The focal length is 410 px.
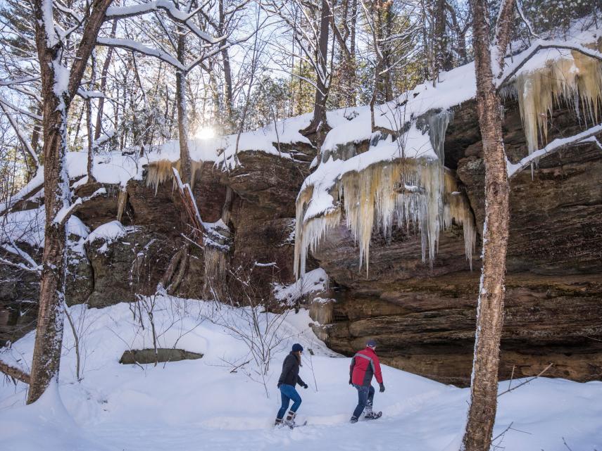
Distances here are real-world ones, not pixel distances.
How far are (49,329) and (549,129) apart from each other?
25.4ft

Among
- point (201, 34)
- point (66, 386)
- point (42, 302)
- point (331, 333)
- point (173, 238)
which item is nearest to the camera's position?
point (42, 302)

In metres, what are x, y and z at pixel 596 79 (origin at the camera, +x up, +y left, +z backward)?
(2.21, -4.47, -5.98)

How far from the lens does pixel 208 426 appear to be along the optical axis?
6448 mm

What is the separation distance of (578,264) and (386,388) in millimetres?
3961

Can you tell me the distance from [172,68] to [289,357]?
12802 mm

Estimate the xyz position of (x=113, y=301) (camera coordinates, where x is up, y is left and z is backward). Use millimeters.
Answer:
(-2307, 5672, -12499)

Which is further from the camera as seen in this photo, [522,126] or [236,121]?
[236,121]

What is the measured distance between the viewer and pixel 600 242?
21.1 feet

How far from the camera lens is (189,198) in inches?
479

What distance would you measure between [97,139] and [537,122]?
15.0 m

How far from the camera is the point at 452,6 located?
11.8 meters

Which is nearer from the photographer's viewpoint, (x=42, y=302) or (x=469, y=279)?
(x=42, y=302)

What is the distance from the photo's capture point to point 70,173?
13947 mm

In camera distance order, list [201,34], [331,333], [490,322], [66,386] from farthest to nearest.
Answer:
1. [331,333]
2. [66,386]
3. [201,34]
4. [490,322]

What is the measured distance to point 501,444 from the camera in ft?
14.6

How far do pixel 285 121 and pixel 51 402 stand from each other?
10030 mm

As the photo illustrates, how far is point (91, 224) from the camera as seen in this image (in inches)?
534

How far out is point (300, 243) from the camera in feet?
29.8

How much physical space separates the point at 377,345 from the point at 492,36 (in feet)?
25.9

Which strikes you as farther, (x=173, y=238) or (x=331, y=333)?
(x=173, y=238)

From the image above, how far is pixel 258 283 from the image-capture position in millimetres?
12121

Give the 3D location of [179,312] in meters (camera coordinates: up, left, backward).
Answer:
(-2.35, 3.27, -11.10)
